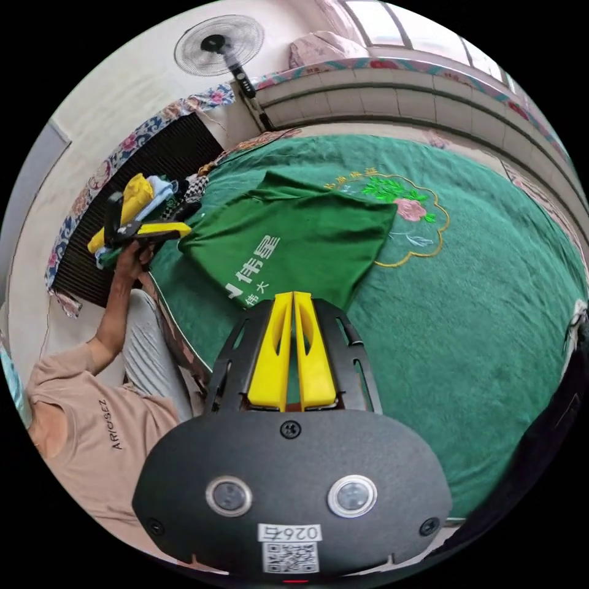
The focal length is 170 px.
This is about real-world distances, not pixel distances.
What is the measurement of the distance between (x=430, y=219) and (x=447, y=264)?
0.119m

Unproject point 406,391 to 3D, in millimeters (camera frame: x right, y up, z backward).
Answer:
(167, -141, -208)

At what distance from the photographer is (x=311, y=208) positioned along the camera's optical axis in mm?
377

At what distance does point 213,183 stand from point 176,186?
25.6cm

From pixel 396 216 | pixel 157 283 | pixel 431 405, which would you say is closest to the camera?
pixel 431 405

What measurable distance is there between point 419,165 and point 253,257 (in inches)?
22.31

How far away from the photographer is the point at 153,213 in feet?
1.903

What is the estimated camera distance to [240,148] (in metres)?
0.831

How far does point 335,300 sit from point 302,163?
589 mm

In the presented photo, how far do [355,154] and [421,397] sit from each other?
0.690 m

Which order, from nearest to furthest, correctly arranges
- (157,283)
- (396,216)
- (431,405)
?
(431,405) → (396,216) → (157,283)

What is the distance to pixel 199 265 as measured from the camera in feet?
1.372

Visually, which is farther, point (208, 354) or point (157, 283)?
point (157, 283)

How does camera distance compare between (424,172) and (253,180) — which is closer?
(424,172)

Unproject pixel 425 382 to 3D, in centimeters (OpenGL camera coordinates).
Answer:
(19.7, -12.9, -20.1)

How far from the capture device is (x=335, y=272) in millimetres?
307

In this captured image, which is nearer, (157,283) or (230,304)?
(230,304)

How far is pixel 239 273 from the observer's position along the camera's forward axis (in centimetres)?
37.4

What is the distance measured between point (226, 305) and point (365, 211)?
1.240 ft

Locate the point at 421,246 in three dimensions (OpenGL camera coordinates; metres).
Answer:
(0.247, 0.102, -0.279)

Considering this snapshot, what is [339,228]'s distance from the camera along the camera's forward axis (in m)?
0.338

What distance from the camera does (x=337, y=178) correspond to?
0.437 metres

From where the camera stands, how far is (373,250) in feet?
0.987
